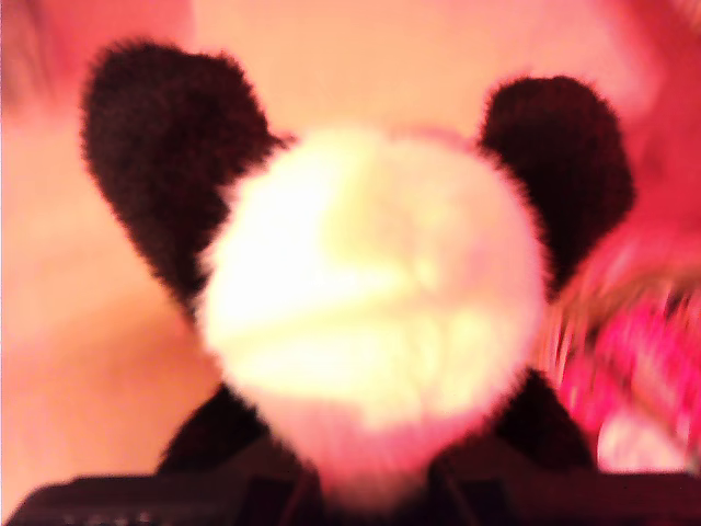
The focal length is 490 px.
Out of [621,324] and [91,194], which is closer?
[621,324]

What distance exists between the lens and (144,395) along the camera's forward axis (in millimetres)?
371

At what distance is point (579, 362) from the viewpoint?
32.2cm

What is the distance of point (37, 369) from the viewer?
1.192 ft

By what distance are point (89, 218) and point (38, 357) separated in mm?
112

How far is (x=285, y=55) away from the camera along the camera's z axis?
0.369 meters

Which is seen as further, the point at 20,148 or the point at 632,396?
the point at 20,148

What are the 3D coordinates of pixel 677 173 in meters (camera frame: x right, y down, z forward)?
(0.318, -0.101, 0.504)

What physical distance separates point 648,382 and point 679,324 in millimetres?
53

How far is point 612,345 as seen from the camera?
33.1cm

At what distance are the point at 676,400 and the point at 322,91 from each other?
0.325 metres

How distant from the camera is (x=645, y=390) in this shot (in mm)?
328

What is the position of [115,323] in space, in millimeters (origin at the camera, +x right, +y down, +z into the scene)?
(-189, 39, 381)

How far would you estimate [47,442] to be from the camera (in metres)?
0.352

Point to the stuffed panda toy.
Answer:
(371, 286)

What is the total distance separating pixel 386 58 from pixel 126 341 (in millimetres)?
290

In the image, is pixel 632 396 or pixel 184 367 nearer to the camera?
pixel 632 396

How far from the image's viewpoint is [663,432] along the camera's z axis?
32.2 cm
